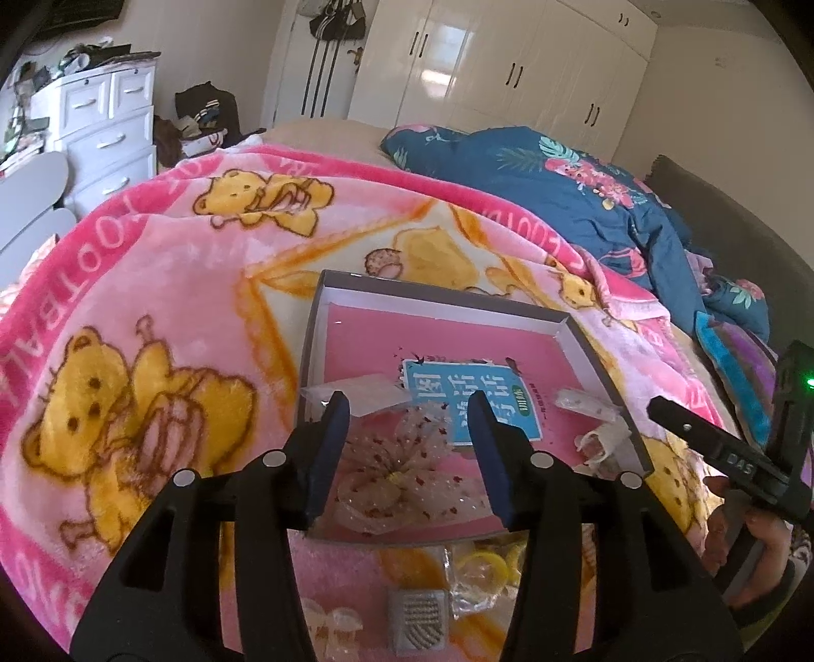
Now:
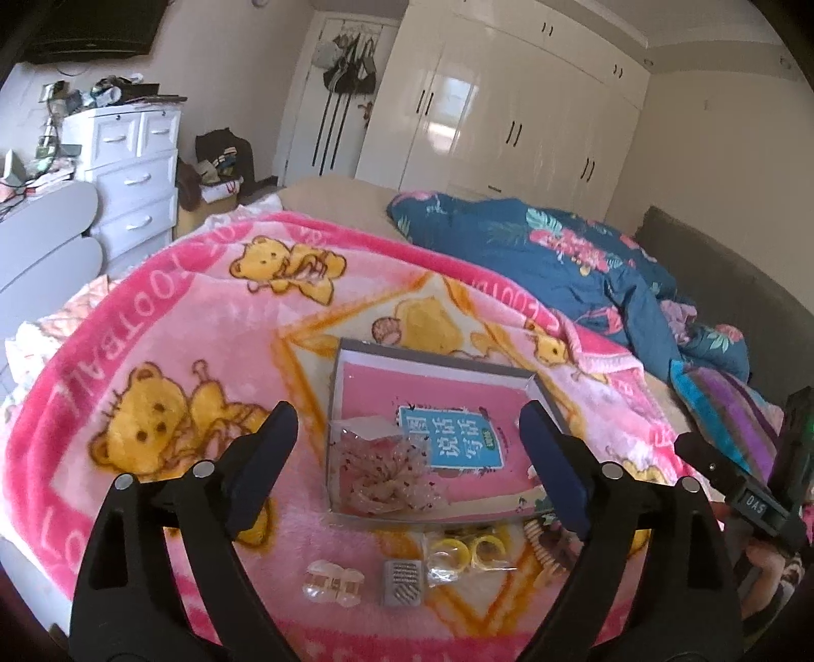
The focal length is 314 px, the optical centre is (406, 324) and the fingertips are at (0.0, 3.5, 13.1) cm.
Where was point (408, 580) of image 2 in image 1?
[427, 620]
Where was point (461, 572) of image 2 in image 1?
[497, 596]
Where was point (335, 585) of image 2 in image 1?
[322, 634]
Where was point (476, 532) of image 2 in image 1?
[517, 539]
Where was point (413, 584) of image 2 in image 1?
[433, 626]
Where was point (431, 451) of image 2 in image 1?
[451, 423]
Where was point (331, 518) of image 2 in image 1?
[310, 538]
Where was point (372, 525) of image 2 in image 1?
[370, 546]
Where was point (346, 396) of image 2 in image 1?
[331, 350]
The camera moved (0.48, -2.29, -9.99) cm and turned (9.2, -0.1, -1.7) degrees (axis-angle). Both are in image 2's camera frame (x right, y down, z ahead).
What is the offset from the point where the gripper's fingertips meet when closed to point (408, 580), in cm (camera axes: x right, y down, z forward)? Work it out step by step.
In image 1: (427, 620)
Lens distortion: too large to triangulate
Depth ≈ 18.5 cm
Right of the camera ≈ 0.2 cm
Down from the camera ≈ 20.0 cm
From the fingertips = (right, down, depth) - fingertips = (0.2, 20.0, 18.5) - (0.0, 3.5, 13.1) = (0.2, 16.5, 5.4) cm
If I closed now, would that point be between the fingertips? no
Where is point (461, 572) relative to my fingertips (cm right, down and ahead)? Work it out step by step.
In image 1: (497, 596)
Lens distortion: too large to triangulate
Depth ≈ 20.8 cm
Right of the camera ≈ 4.8 cm
Down from the camera ≈ 21.7 cm
From the fingertips = (right, down, depth) - fingertips = (4.8, 21.7, 20.8) - (0.0, 3.5, 13.1) = (4.8, 18.2, 7.7) cm
If I closed now, would that point be between the fingertips? no
